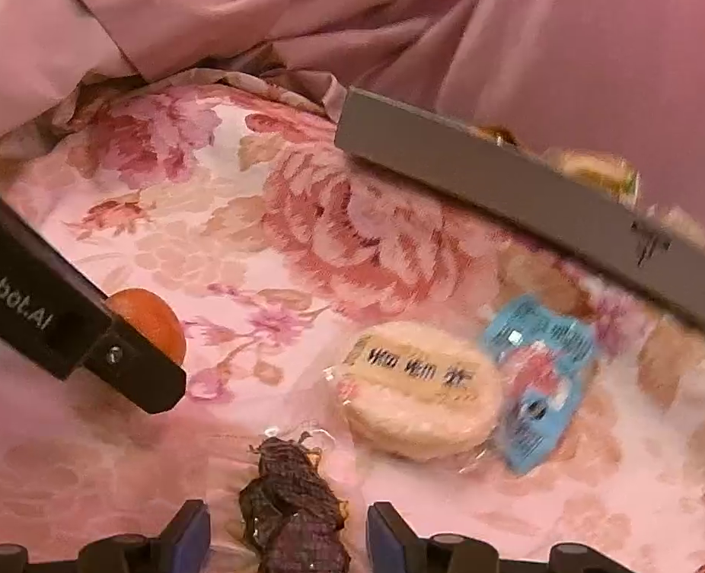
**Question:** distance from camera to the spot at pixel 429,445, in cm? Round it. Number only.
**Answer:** 21

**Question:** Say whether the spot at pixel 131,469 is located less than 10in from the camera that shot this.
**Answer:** Yes.

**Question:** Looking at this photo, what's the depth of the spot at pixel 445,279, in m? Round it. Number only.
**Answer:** 0.30

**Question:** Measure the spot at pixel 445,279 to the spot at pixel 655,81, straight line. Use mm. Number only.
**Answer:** 365

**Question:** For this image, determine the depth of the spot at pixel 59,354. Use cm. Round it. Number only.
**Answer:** 10

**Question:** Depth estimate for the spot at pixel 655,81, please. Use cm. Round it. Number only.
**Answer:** 47

